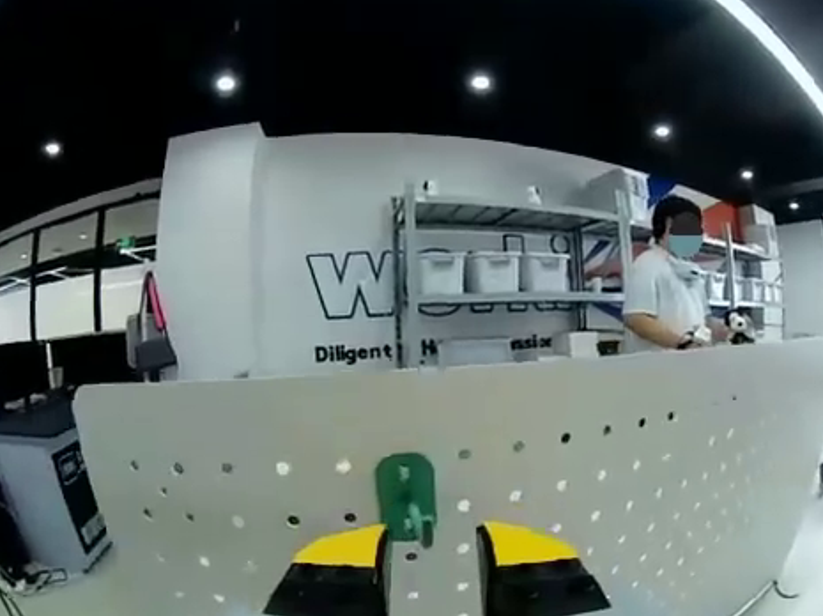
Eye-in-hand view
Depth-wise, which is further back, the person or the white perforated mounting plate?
the person
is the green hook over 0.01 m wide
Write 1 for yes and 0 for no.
1
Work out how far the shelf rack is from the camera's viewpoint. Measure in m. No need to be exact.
2.14 m
